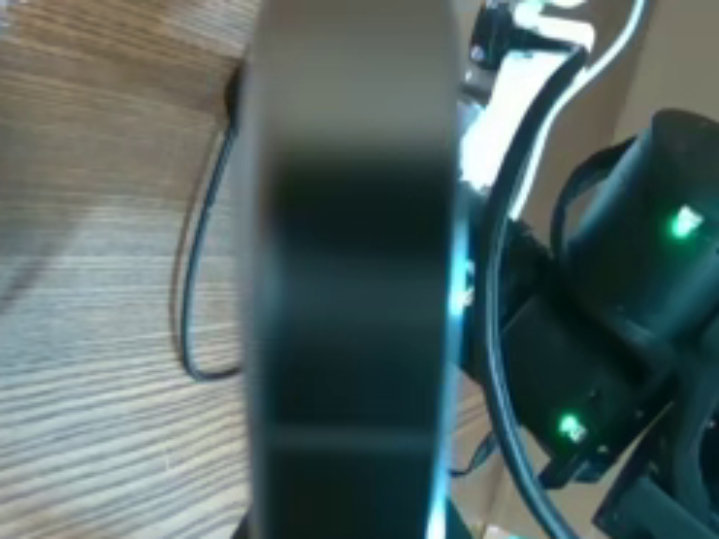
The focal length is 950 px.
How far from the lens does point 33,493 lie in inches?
15.12

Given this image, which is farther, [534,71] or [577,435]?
[534,71]

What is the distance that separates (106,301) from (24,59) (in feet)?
0.37

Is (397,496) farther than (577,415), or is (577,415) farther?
(577,415)

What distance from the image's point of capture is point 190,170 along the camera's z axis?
0.40 m

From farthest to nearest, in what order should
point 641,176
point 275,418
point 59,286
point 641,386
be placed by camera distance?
point 59,286, point 641,386, point 641,176, point 275,418

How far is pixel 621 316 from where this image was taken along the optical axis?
299mm

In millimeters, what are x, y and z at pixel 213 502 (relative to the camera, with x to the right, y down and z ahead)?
(-78, 125, 515)

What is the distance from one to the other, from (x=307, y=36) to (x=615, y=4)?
822mm

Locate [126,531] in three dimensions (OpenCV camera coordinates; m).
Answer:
(-0.110, 0.123, 0.451)

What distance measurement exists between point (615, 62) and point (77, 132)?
66.3 cm

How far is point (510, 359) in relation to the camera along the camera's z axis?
32.7 cm

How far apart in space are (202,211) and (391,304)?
1.213 feet

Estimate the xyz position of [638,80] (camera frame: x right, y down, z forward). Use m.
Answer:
(0.285, -0.194, 0.956)

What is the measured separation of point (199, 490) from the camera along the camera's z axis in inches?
19.49

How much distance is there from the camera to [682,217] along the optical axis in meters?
0.28

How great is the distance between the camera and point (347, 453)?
0.06m

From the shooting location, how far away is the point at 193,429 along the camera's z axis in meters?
0.47

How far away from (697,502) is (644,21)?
74.4 cm

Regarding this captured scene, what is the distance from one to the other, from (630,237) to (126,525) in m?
0.28

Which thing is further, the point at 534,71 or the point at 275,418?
the point at 534,71

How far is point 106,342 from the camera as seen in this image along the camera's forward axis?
390 millimetres

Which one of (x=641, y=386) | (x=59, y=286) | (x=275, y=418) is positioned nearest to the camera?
(x=275, y=418)
